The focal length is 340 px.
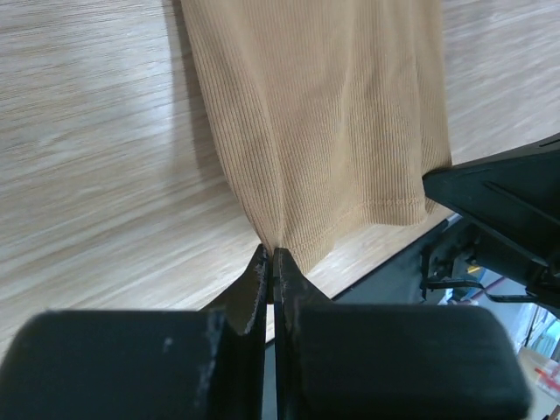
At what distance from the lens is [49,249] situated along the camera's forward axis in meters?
0.14

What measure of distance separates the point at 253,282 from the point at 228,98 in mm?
84

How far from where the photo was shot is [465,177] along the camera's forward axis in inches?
8.10

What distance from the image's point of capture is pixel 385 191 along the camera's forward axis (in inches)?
8.11

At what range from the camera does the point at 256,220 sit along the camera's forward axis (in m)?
0.15

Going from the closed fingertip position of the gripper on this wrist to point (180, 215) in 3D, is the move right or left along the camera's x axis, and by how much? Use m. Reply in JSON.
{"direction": "left", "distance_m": 0.046}

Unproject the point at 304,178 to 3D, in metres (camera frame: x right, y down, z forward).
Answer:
(0.012, -0.017, 0.176)

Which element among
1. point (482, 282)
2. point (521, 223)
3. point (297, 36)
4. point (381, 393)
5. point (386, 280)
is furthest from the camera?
point (482, 282)

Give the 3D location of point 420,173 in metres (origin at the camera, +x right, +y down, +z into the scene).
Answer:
(0.086, -0.024, 0.210)

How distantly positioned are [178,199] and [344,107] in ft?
0.34

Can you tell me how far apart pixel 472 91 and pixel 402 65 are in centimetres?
12.7

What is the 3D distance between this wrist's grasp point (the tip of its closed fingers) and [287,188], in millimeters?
38

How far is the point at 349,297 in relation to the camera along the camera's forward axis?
0.29 m

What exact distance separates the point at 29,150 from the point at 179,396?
133mm

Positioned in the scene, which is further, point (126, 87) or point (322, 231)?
point (322, 231)

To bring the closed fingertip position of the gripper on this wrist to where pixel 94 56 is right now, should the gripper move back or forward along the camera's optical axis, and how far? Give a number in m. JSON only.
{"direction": "back", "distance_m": 0.023}

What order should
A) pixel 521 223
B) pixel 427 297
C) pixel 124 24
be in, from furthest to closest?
pixel 427 297, pixel 521 223, pixel 124 24

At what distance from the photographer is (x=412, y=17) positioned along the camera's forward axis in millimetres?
205

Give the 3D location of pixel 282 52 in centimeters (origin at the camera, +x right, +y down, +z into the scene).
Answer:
(0.1, -7.8, 16.7)

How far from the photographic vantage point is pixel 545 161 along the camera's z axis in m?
0.18

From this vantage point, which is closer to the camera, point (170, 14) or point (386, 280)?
point (170, 14)

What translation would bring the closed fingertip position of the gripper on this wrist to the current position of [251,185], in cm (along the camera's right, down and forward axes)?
(-1.0, -3.0, 0.5)

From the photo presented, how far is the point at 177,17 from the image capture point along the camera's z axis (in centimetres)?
13.8

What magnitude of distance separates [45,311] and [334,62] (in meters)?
0.18

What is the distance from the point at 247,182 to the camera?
0.15m

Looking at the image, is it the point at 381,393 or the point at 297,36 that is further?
the point at 297,36

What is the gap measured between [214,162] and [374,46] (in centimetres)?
11.2
